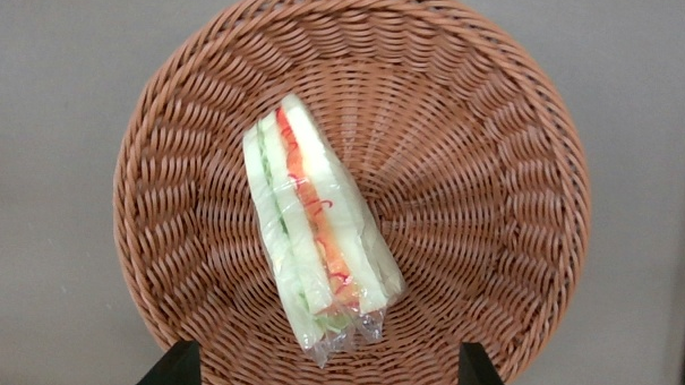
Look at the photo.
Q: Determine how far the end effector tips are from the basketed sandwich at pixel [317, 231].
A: My estimate: 2.8 in.
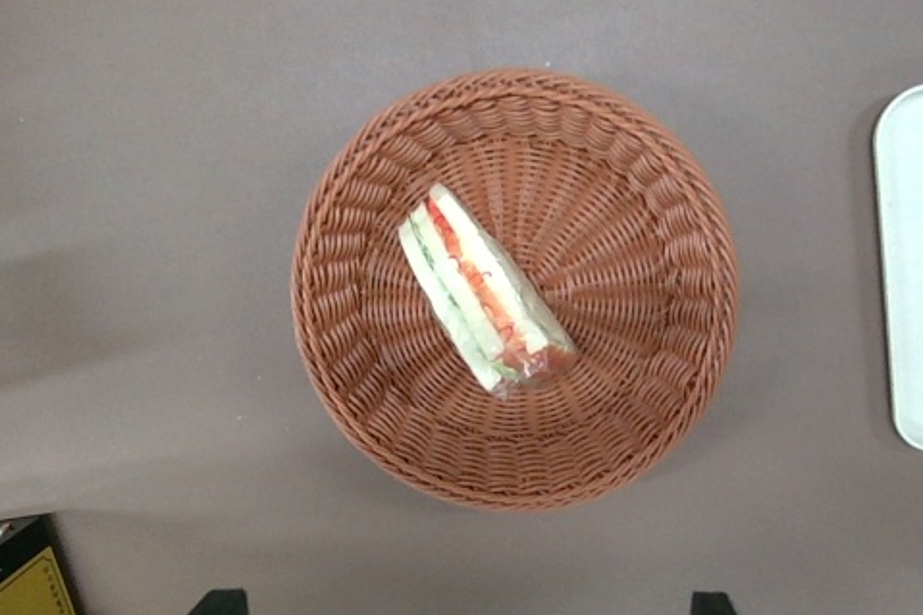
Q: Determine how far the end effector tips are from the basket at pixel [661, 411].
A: My estimate: 14.7 in.
